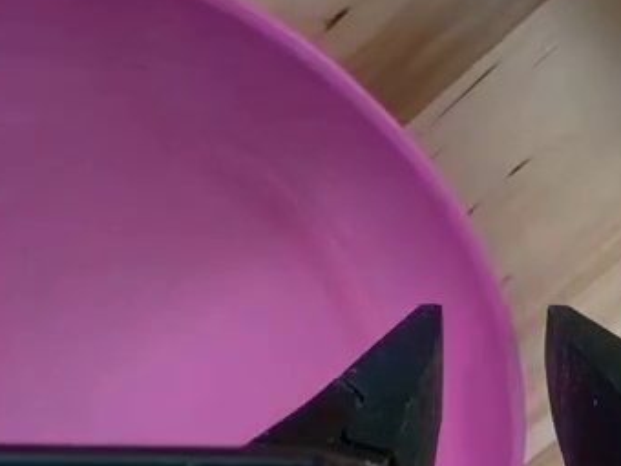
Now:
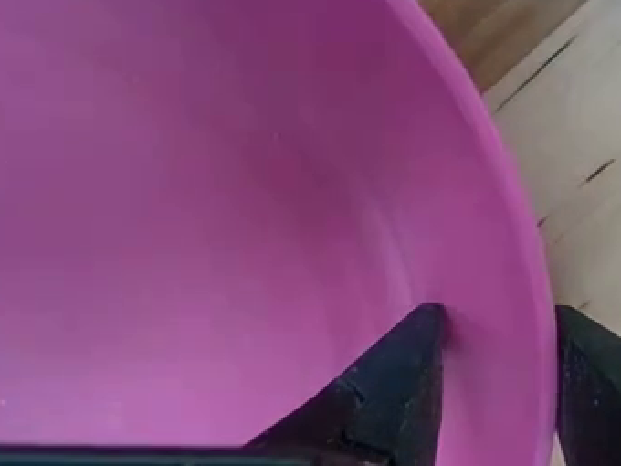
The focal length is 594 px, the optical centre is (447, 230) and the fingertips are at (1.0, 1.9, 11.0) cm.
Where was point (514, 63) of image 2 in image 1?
[449, 83]
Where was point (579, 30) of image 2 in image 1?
[501, 58]
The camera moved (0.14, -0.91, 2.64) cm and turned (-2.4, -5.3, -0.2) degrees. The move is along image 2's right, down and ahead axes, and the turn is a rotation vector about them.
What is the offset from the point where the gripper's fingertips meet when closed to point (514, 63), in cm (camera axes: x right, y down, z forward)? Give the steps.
Same point in image 1: (449, 83)
Lens distortion: small
With the camera's turn undone = (449, 83) rotated by (2.4, 5.3, 0.2) degrees = (505, 56)
Parallax in x = 505 - 514 = -9 px, too small to triangulate
Depth by eye ≈ 9.8 cm
Right of the camera = (x - centre x) × depth / focal length = (514 - 447) × 9.8 / 594 = 1.1 cm
Down from the camera = (y - centre y) × depth / focal length = (63 - 230) × 9.8 / 594 = -2.8 cm
From the fingertips = (right, down, depth) - fingertips = (1.1, -2.8, 9.8) - (1.0, 1.9, 11.0) = (0.1, -4.7, -1.2) cm
If I closed now, would that point be between the fingertips? no
